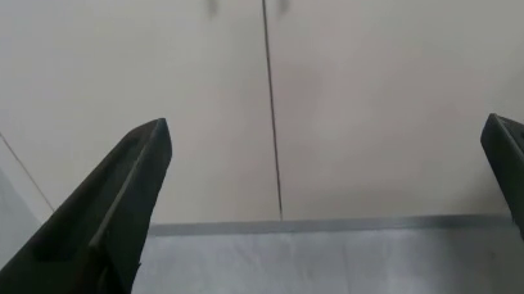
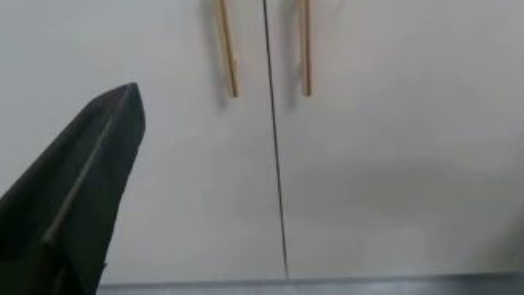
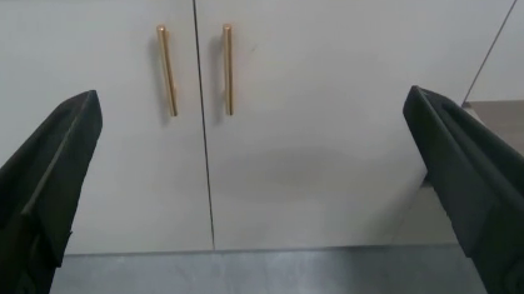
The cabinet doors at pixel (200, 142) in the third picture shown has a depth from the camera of 67.0 cm.
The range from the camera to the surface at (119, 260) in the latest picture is 104.6 cm.
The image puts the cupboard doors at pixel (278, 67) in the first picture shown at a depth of 54.7 cm.
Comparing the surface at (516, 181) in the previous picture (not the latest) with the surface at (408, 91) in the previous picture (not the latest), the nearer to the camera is the surface at (408, 91) in the previous picture (not the latest).
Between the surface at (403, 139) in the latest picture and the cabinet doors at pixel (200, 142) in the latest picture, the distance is 34.7 cm.
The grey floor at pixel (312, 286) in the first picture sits 81.3 cm from the camera.
